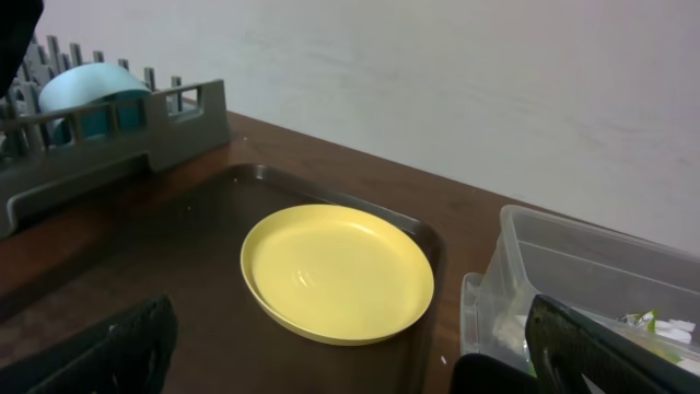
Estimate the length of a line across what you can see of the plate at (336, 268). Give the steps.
Physical size ≈ 18.0 cm
Opposite edges: (242, 251), (430, 298)
Size in the image = √((430 - 242)² + (298 - 251)²) = 194 px
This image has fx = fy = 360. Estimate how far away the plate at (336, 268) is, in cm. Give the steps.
Depth = focal length × physical size / size in the image = 360 × 18.0 / 194 = 33.4 cm
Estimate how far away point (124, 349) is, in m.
0.074
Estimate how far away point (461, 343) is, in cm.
30.8
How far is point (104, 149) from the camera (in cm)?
38.1
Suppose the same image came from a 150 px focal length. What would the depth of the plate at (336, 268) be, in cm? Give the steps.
Depth = focal length × physical size / size in the image = 150 × 18.0 / 194 = 13.9 cm
